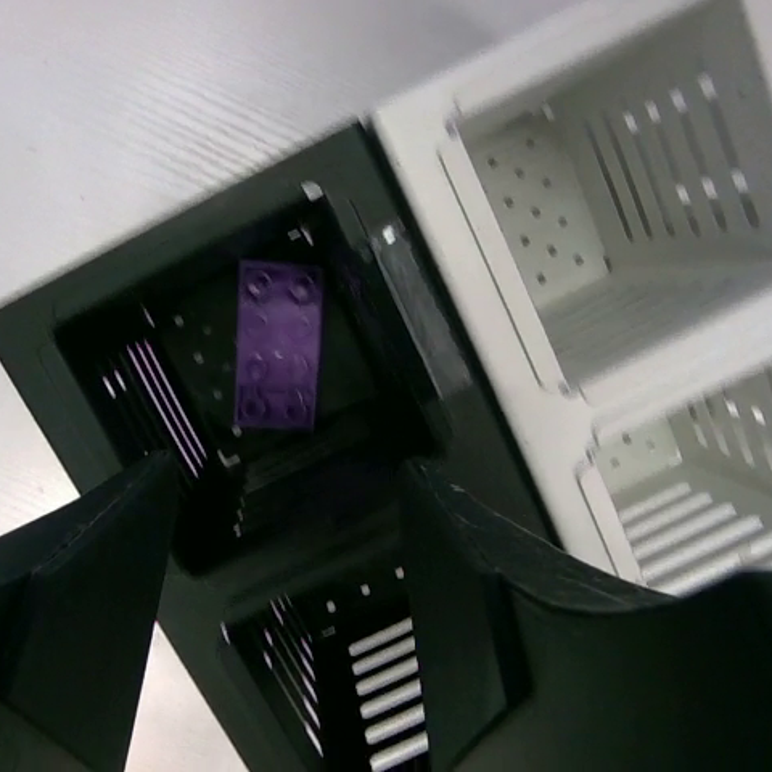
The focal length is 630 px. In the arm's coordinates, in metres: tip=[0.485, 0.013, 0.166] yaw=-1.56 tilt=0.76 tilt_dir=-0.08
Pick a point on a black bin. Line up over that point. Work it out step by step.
Black bin: pixel (176, 243)
Where the gripper would land: (271, 408)
Offset right in the image ≈ -0.026 m
Offset up in the image ≈ 0.053 m
Image right, in the arm's axes = (cos(yaw), sin(yaw)) = (cos(-1.56), sin(-1.56)) = (0.011, -1.000)
Image up, in the arm's axes = (-sin(yaw), cos(yaw)) = (1.000, 0.011)
Move = offset right × image right + offset up × image up = -0.026 × (0.011, -1.000) + 0.053 × (1.000, 0.011) = (0.053, 0.027) m
Goal = tip + move = (0.485, 0.013) + (0.053, 0.027) = (0.538, 0.040) m
Distance to move = √(0.053² + 0.027²) = 0.059 m
Lined up before moving (within 0.02 m)? 0.059 ≥ 0.02, so no
